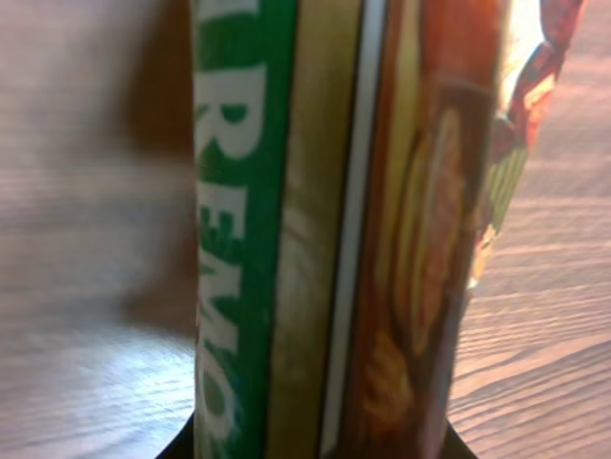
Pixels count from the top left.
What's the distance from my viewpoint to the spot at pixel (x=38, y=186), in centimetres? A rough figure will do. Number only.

13

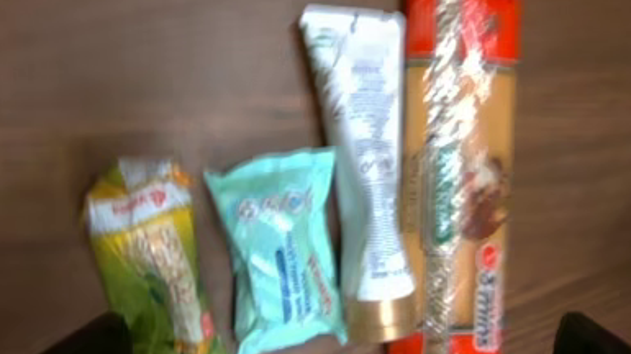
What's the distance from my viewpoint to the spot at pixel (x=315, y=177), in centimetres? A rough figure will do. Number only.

33

